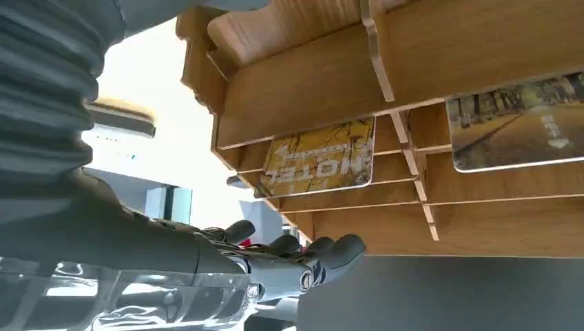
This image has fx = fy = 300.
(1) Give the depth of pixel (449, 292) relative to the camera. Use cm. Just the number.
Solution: 25.8
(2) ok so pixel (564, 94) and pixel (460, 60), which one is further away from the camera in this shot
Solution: pixel (460, 60)
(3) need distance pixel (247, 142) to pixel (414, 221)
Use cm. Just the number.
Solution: 14.3
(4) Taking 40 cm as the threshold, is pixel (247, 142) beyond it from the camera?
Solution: No
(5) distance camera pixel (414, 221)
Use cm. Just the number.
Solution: 22.4
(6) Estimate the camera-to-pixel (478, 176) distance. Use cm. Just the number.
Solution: 16.6
